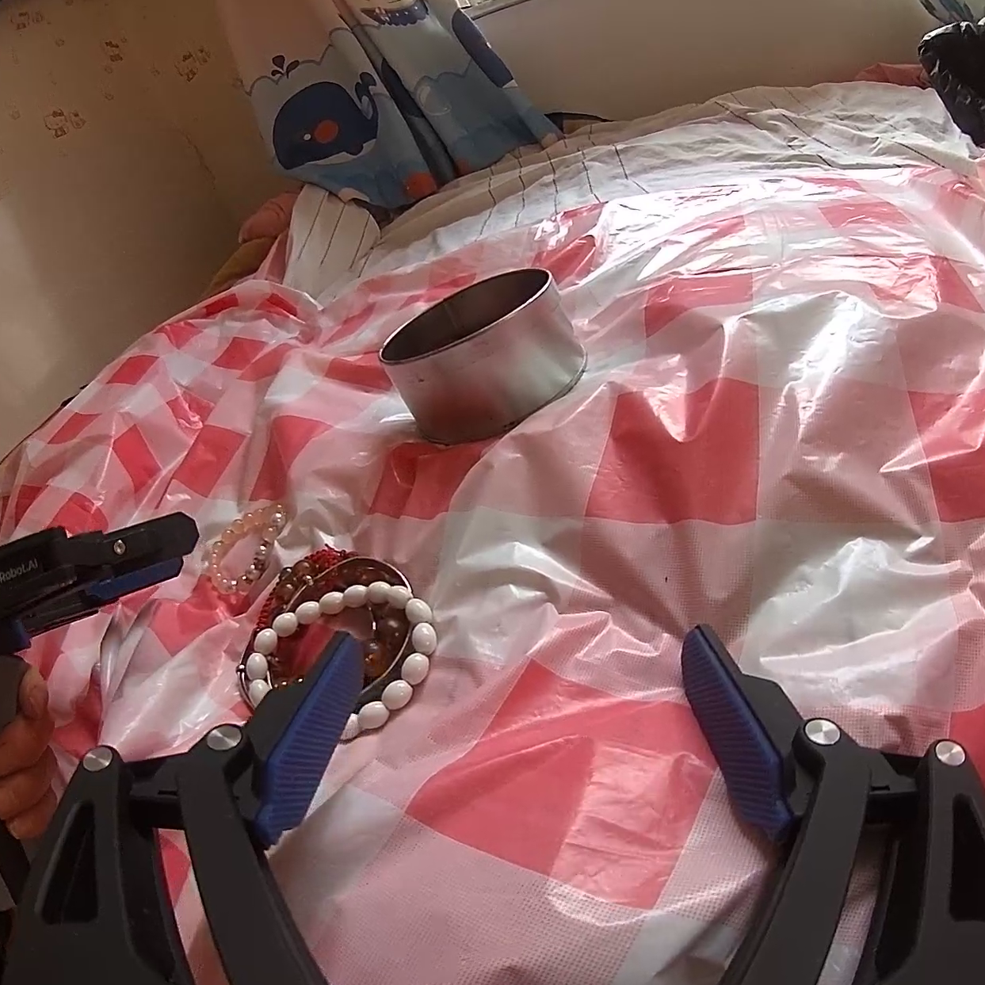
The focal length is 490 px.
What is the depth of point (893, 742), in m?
0.065
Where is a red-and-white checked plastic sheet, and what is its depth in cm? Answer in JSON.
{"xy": [853, 429], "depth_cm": 12.5}
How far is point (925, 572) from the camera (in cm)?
9.1
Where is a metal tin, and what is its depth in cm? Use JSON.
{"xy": [496, 351], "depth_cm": 20.2}
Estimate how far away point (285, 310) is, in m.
0.553
